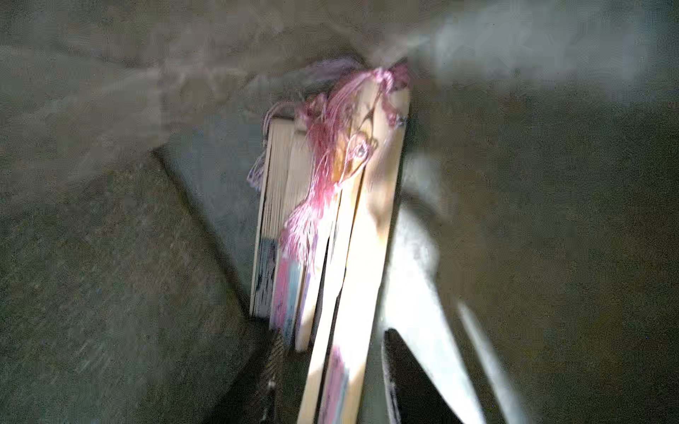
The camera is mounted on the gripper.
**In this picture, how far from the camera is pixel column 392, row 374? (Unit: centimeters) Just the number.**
8.0

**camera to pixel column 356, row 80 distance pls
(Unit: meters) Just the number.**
0.113

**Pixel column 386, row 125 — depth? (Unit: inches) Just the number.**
4.4

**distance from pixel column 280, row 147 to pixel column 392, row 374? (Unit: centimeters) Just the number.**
11.2

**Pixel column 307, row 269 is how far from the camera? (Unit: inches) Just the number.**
5.3

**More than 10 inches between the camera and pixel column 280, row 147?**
No

